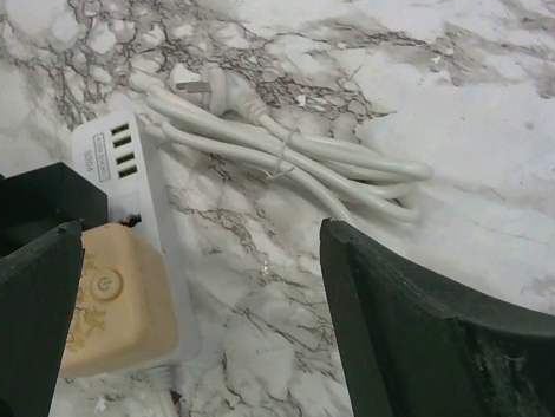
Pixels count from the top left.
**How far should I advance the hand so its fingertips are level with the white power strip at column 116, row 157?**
About 11.5 cm

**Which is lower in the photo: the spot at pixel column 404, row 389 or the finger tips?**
The spot at pixel column 404, row 389

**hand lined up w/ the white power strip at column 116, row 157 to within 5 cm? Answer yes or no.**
No

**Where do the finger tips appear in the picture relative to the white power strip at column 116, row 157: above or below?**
Below

